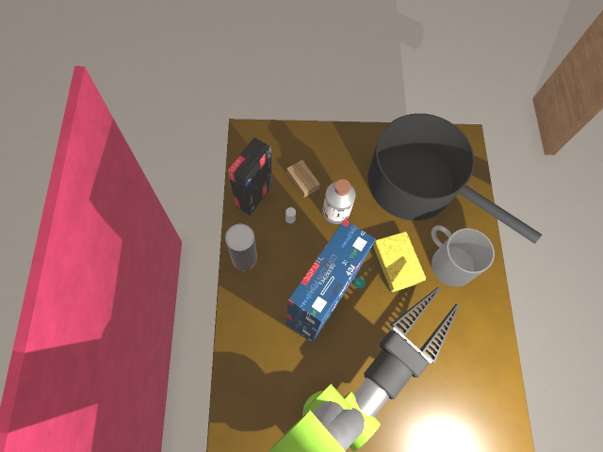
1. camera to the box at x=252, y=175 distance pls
905 millimeters.
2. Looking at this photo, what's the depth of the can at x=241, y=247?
870 millimeters.
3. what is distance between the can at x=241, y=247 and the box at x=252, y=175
138 millimeters.
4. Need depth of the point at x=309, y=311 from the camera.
745 millimeters.
